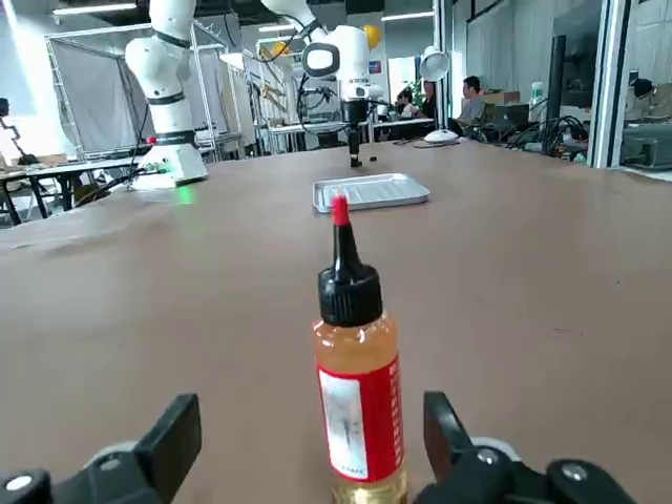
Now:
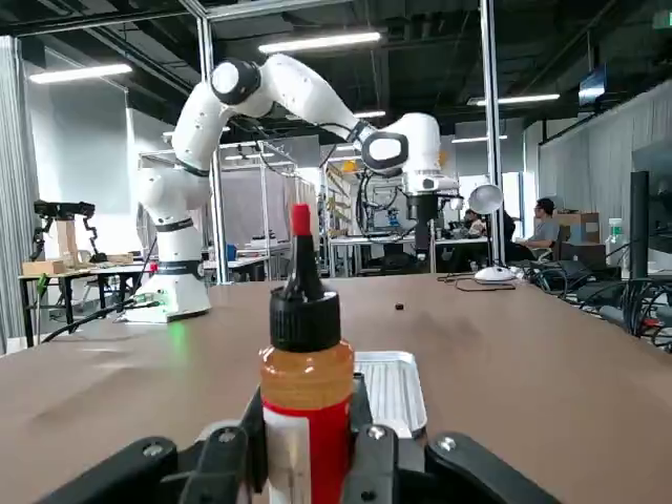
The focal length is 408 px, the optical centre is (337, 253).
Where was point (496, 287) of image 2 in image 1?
[444, 143]
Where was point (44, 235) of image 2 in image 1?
out of view
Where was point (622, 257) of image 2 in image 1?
[540, 112]
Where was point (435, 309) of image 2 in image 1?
[401, 158]
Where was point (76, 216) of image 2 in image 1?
out of view
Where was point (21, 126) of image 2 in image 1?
out of view
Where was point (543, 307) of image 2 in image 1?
[484, 150]
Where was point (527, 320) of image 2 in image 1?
[474, 157]
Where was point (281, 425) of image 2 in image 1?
moved
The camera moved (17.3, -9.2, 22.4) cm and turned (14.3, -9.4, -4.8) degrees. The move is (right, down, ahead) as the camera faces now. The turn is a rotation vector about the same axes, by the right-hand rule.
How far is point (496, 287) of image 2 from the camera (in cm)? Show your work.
In image 1: (444, 143)
Lens distortion: small
Without the rotation = (444, 143) rotated by (-14.3, 9.4, 4.8) degrees = (520, 257)
Parallax in y = 257 - 287 = -30 px
Pixels from centre = 257 - 253 = 4 px
Depth = (focal length · move down - pixels from centre · move ahead) / parallax = (408 · (-9.2) - 4 · 22.4) / (-30) = (-3753.6 - 89.6) / (-30) = -3843.2 / (-30) = 128.1 cm
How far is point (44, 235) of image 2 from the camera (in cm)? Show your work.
In image 1: out of view, so can't triangulate
Depth ≈ 310.5 cm
